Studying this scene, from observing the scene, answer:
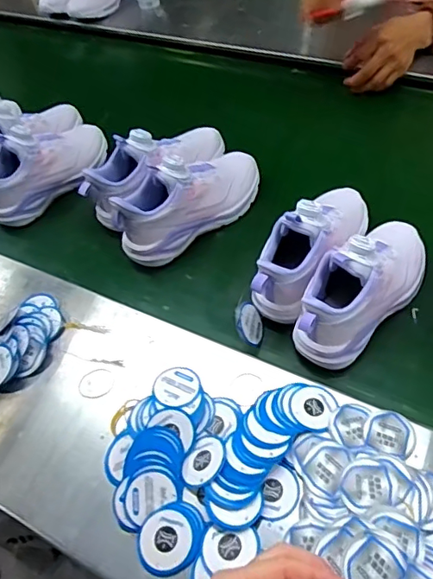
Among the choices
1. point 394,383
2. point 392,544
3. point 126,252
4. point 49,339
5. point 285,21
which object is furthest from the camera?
point 285,21

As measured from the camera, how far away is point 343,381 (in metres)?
0.55

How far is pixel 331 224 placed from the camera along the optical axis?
575 mm

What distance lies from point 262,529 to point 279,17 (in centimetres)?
90.4

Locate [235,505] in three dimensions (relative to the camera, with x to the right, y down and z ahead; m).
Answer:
(0.016, 0.183, 0.450)

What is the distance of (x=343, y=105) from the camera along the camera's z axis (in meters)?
0.85

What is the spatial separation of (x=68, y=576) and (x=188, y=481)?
0.35 meters

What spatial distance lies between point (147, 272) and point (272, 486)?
1.061 ft

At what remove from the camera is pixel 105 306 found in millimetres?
619

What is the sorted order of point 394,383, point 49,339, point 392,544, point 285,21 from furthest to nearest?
point 285,21, point 49,339, point 394,383, point 392,544

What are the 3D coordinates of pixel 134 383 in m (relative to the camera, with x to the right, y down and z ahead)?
(-0.087, 0.098, 0.559)

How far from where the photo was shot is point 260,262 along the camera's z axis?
540 millimetres

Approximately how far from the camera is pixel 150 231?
2.117 ft

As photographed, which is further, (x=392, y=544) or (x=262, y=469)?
(x=262, y=469)

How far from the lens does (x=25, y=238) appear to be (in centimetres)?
77.0

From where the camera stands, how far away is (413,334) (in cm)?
57.1

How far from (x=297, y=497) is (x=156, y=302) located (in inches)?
11.48

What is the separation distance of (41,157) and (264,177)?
32.0cm

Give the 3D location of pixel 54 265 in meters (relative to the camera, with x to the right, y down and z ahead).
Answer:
(-0.218, -0.033, 0.709)

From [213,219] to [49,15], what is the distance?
715mm

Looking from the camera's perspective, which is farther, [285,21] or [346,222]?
[285,21]

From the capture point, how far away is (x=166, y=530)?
1.484 feet

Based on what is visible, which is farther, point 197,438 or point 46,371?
point 46,371
